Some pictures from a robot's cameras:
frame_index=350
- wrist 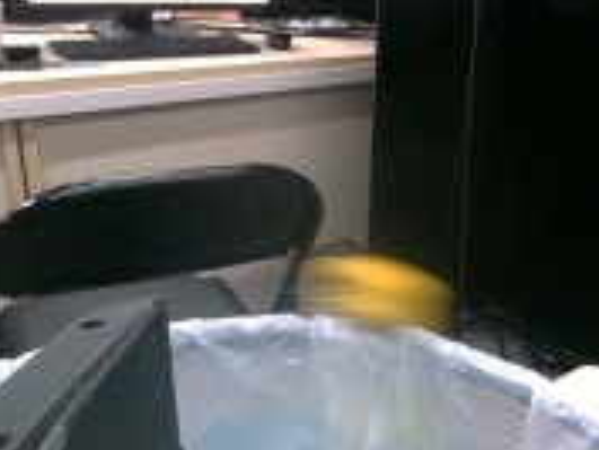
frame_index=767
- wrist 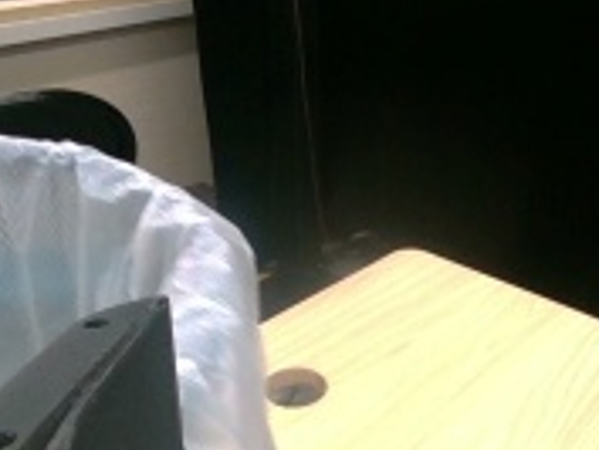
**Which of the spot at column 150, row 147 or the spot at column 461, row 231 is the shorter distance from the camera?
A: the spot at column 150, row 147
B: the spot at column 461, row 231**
B

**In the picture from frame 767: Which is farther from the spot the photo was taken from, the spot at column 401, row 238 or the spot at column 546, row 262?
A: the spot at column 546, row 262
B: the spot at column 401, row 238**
B

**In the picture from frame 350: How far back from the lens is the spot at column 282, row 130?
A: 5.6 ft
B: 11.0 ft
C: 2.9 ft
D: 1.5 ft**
A

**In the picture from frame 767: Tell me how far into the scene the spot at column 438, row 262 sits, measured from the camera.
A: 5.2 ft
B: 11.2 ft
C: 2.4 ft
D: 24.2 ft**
C

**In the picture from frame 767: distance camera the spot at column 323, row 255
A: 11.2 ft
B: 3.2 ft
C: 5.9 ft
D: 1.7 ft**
C

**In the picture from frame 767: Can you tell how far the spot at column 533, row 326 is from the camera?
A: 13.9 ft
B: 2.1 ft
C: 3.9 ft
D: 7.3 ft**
B

